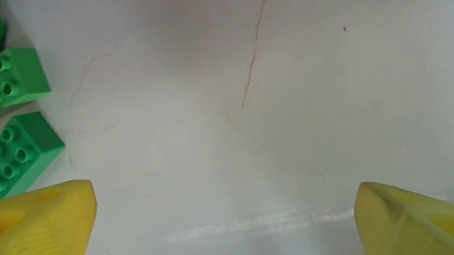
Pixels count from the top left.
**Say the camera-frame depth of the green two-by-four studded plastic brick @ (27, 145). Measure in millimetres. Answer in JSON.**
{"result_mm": 186}

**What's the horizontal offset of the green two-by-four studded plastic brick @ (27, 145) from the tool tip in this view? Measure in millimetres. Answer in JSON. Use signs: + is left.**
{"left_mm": 120}

